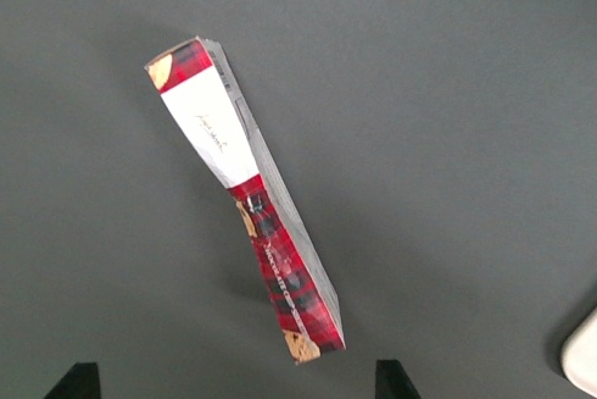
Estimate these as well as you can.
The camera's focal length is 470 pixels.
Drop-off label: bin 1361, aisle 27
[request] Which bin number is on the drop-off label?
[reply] The label says bin 1361.
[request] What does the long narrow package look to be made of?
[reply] It looks like printed cardboard.
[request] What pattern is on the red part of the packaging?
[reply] It has a red and black plaid pattern.
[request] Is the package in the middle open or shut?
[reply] It looks shut.
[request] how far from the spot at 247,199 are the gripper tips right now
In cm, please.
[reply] 15.6
